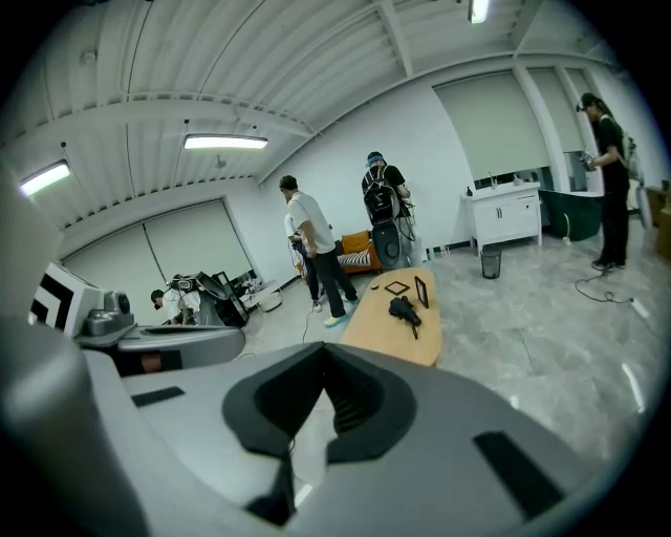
Pixel (462, 171) is it farther from camera than the table seen at (383, 335)?
[A] No [B] Yes
-> B
Pixel (372, 254) and pixel (466, 329): which one is nearer to the camera?
[A] pixel (466, 329) [B] pixel (372, 254)
-> A
is pixel (211, 256) further away than 6 meters from cam
[A] Yes [B] No
-> B
What's the distance to pixel (233, 307) from the camera position?
[A] 2.47 meters [B] 0.90 meters [C] 0.54 meters [D] 1.49 meters
-> A
Find the distance between pixel (316, 236) and the camera.
[A] 1.54 meters [B] 2.98 meters [C] 0.41 meters [D] 0.80 meters
-> A
Pixel (345, 155) is less than 2 meters from camera, true?
[A] Yes [B] No
-> B
